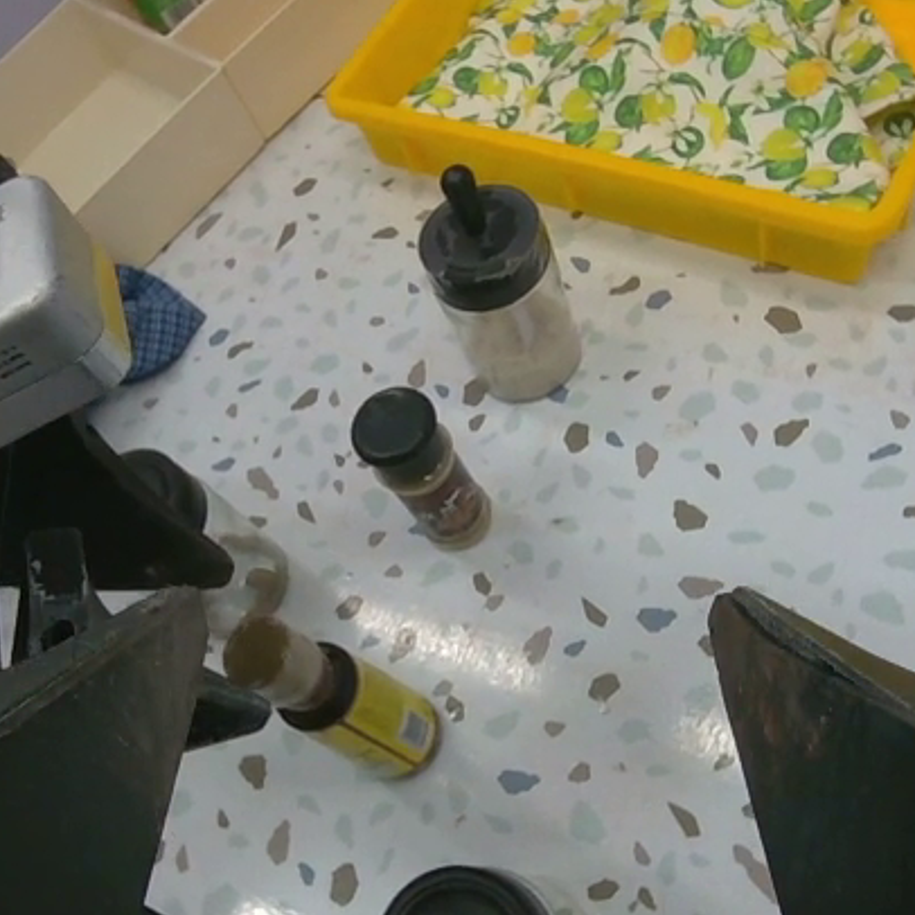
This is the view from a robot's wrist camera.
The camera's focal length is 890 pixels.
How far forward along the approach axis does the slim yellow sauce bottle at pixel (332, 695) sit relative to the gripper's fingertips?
8.1 cm
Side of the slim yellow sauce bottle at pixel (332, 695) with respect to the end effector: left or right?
left
